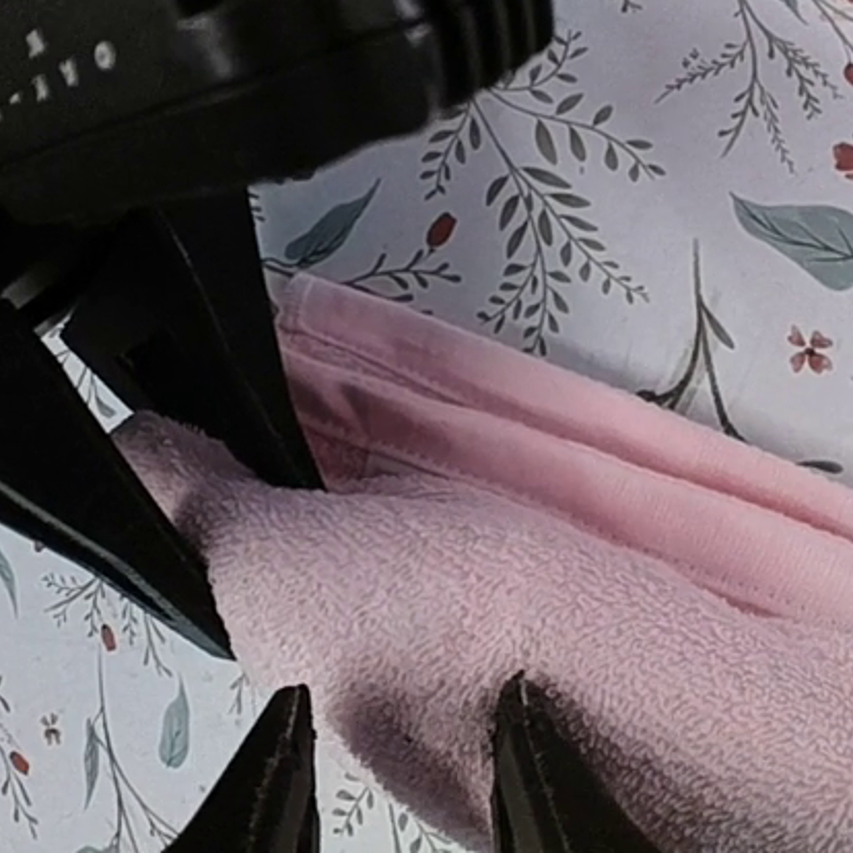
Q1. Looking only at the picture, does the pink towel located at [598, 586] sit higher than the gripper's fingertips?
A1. yes

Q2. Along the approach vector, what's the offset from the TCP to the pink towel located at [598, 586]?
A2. approximately 0.8 centimeters

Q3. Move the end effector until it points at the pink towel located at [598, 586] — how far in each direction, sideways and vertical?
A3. 2.8 centimeters right; 1.8 centimeters up

